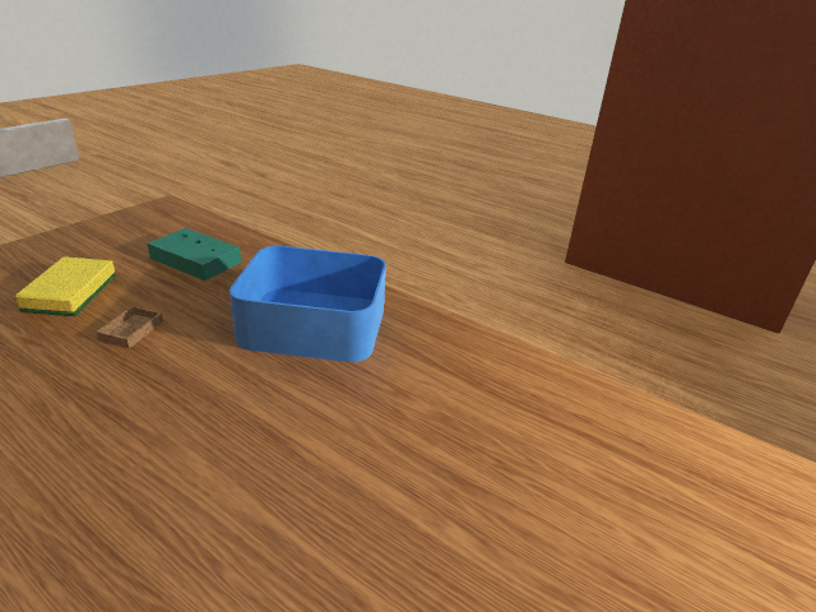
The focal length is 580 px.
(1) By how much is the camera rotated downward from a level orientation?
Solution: 31 degrees
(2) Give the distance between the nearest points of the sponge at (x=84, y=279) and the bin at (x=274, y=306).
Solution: 21.6 cm
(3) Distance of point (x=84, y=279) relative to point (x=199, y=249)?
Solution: 16.3 cm
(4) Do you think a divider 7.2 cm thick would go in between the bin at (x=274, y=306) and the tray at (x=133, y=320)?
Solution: yes
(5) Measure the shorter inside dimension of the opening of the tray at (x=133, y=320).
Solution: 4.0 cm
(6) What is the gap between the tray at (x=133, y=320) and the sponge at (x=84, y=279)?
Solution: 6.5 cm
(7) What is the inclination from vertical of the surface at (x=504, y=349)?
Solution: 90 degrees
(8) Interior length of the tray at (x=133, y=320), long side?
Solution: 6.0 cm
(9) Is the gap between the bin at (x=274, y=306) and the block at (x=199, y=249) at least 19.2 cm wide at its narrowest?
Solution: no
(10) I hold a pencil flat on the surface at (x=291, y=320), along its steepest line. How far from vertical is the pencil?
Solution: 0 degrees
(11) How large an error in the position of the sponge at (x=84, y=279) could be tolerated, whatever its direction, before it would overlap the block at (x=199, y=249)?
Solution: 6.5 cm
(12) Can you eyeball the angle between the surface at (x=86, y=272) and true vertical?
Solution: 90 degrees
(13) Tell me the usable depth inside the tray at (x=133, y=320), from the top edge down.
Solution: 1.1 cm
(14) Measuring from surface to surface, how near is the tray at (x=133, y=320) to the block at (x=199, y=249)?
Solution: 11.3 cm
